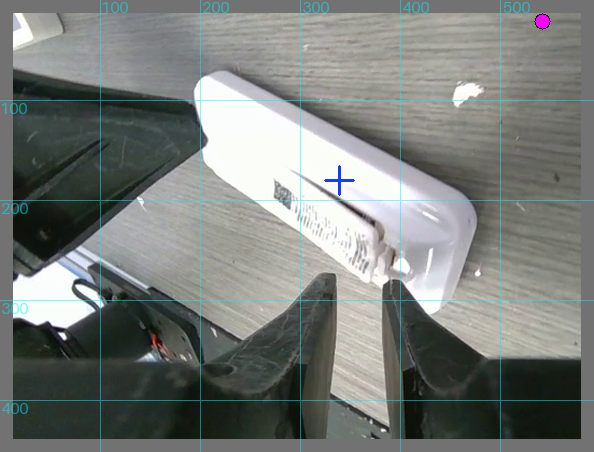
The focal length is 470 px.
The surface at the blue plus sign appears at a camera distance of 15.5 cm.
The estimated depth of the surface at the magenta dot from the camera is 10.5 cm.
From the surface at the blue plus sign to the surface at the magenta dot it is 7.6 cm.
